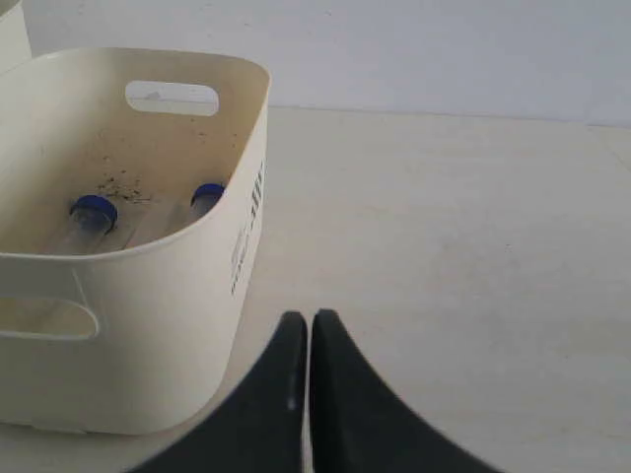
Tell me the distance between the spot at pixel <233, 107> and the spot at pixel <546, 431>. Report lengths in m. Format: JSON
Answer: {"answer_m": 0.307}
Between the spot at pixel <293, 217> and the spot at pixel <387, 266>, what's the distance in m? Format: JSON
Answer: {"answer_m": 0.104}
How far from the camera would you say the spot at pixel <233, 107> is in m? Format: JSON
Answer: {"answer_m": 0.385}
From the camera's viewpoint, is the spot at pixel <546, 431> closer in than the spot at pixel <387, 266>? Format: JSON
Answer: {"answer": true}
